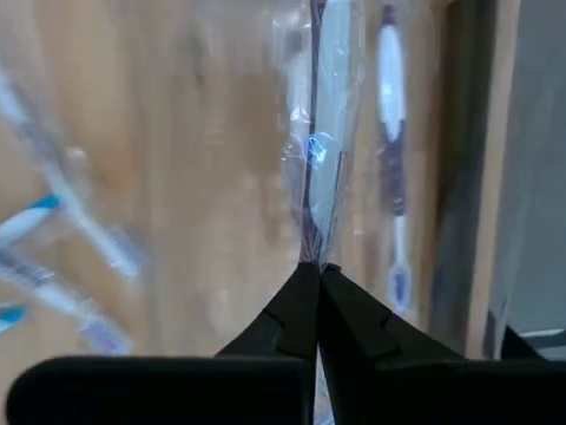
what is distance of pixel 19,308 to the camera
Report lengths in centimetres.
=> 24.5
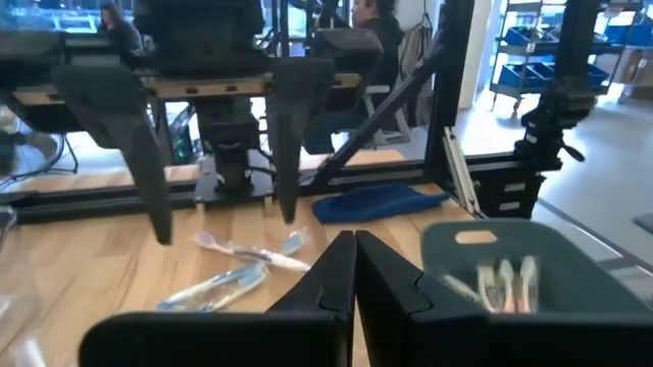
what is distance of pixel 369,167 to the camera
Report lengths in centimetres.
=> 62.6
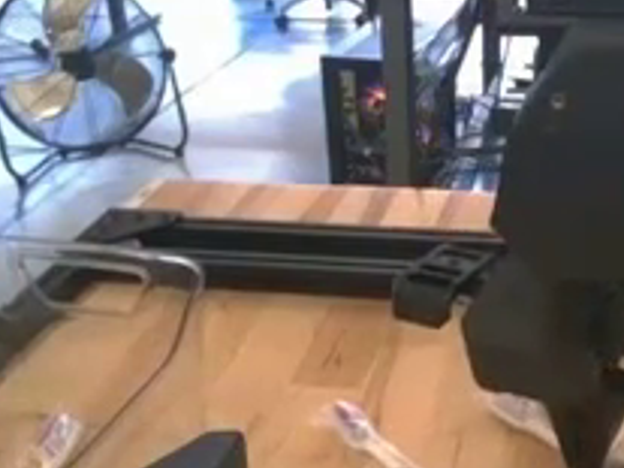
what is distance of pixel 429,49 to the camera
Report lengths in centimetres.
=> 249.5
